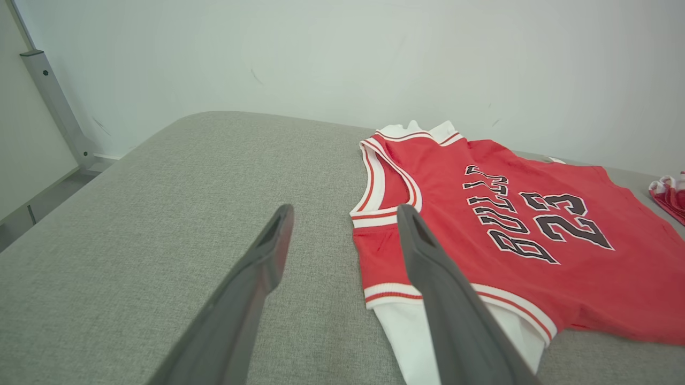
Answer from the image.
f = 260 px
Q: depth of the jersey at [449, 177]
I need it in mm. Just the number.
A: 330
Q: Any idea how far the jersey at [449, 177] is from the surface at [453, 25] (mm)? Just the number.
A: 350
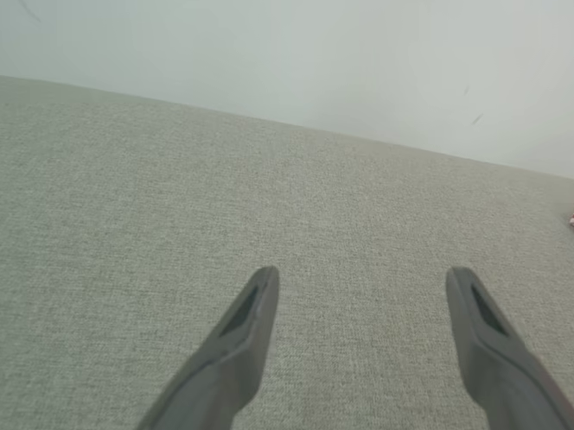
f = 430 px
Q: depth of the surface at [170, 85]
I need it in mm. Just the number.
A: 560
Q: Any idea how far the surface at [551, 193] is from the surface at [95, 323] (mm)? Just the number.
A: 396
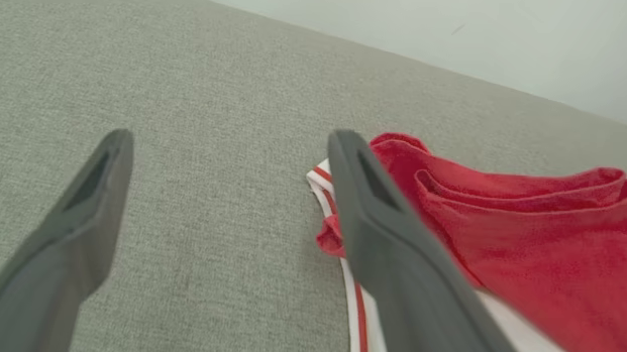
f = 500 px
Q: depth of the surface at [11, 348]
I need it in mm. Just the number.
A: 60
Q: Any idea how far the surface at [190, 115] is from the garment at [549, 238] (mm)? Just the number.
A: 192
